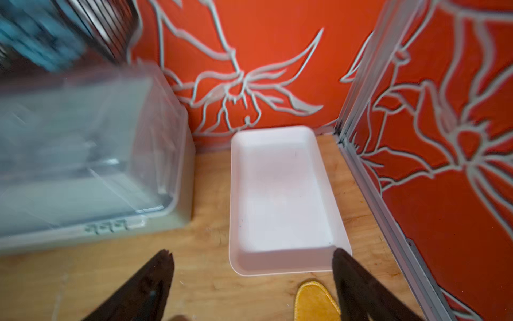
**How would you describe where the shallow white plastic storage box seen at column 97, row 145 is, relative to the fingers, on all three gripper axes (centimetres)? Reply in plain English.**
Looks like 18.3 centimeters left, 0.4 centimeters up and 13.1 centimeters forward.

